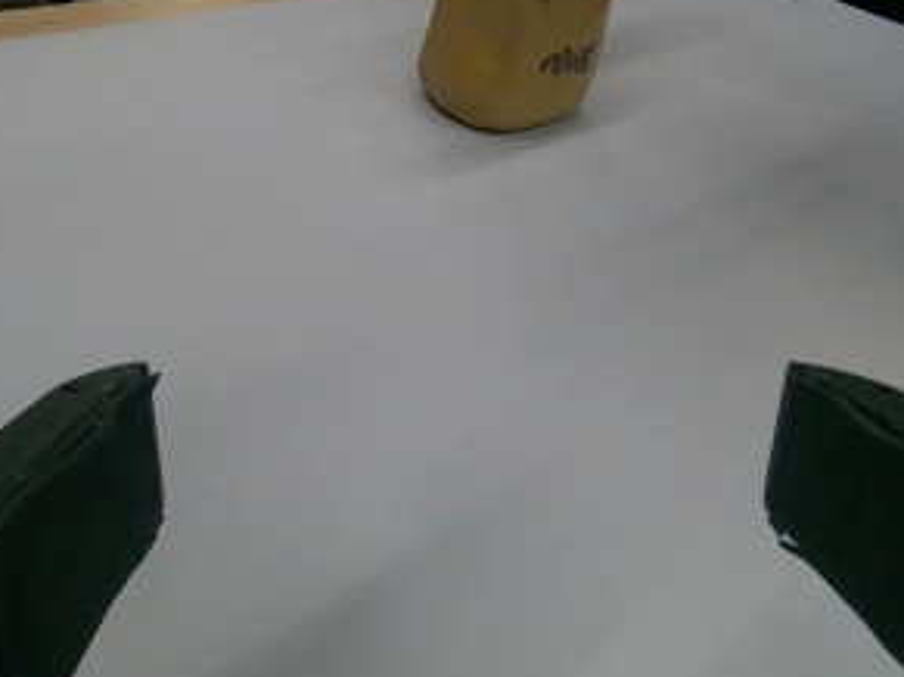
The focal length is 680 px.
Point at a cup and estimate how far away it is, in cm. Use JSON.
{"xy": [514, 38], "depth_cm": 28.0}
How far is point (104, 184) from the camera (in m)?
0.249
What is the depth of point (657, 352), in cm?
21.6
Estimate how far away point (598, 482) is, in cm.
17.8
